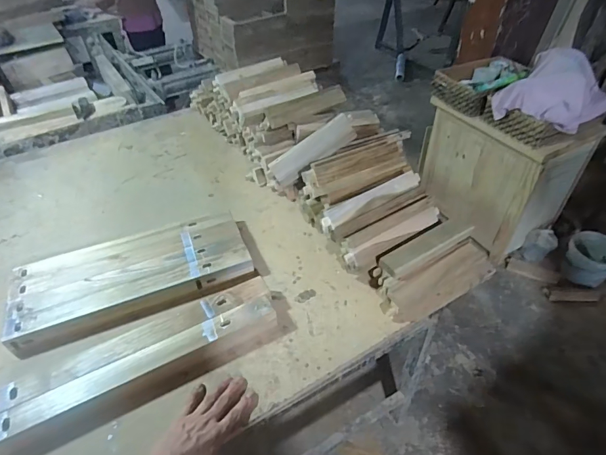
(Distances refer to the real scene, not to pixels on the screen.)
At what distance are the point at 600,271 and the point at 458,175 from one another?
73.0 centimetres

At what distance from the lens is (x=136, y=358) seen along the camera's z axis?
0.640 metres

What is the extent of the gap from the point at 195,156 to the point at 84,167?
1.014 ft

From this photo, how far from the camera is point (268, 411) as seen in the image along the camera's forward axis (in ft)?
2.022

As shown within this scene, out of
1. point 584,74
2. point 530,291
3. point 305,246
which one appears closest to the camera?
point 305,246

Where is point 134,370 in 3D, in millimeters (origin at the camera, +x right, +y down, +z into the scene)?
(-269, 229, 625)

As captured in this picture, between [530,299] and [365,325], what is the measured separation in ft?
4.328

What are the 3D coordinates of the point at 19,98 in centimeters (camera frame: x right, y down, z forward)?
(-110.9, -50.4, 152.6)

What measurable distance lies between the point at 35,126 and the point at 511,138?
5.560ft

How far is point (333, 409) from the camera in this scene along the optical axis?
1405 millimetres

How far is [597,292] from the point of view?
1683mm

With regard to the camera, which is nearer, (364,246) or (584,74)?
(364,246)

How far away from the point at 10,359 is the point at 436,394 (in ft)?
4.338

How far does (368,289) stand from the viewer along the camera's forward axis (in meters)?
0.781

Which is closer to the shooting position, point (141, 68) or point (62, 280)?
point (62, 280)

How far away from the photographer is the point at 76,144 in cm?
119.6

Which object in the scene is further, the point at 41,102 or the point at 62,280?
the point at 41,102

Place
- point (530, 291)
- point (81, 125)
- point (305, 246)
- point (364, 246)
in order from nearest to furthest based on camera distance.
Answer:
1. point (364, 246)
2. point (305, 246)
3. point (81, 125)
4. point (530, 291)

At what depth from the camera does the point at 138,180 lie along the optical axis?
105.3cm

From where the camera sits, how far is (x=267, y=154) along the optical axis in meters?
0.919

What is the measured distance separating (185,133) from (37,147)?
44.2 cm

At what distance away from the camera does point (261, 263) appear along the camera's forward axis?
83.8cm

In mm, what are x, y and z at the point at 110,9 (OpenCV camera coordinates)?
(-1176, -1330, 2386)
